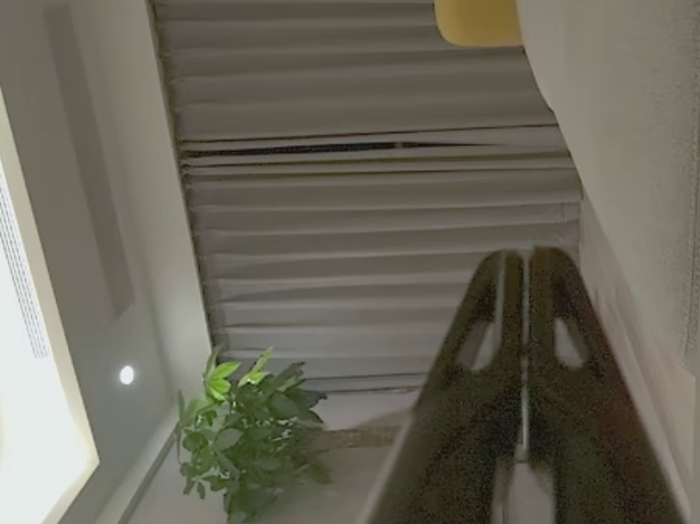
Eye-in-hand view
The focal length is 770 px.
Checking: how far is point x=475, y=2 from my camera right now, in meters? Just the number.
2.704
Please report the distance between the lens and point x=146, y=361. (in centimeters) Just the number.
435.9
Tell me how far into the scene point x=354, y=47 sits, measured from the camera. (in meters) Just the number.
3.700
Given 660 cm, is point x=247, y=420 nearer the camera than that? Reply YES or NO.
YES.
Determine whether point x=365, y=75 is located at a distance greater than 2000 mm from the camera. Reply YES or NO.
YES.
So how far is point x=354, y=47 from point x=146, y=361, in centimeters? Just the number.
198.5
